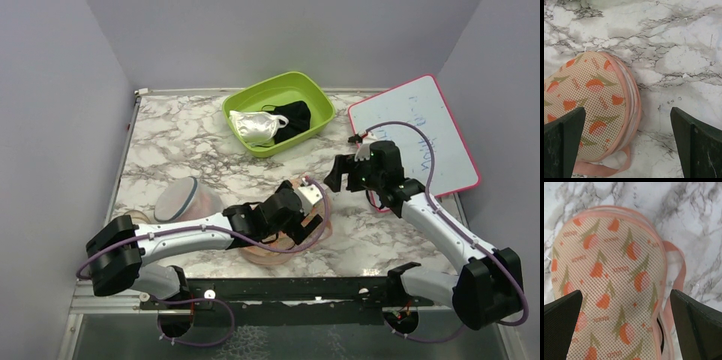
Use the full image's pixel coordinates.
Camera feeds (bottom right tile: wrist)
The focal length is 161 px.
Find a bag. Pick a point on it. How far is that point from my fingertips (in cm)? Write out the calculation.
Where the fingertips would meet: pixel (625, 293), depth ≈ 14.9 cm
Bag: pixel (608, 274), depth ≈ 22.2 cm
Forward = object depth - fingertip depth = 22.2 - 14.9 = 7.3 cm
Right of the fingertips ≈ -2.7 cm
Down from the fingertips ≈ -1.6 cm
Distance = √(forward² + right² + down²) = √(7.3² + (-2.7)² + (-1.6)²) = 7.9 cm
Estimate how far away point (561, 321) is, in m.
0.10
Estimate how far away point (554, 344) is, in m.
0.10
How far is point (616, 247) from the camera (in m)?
0.24
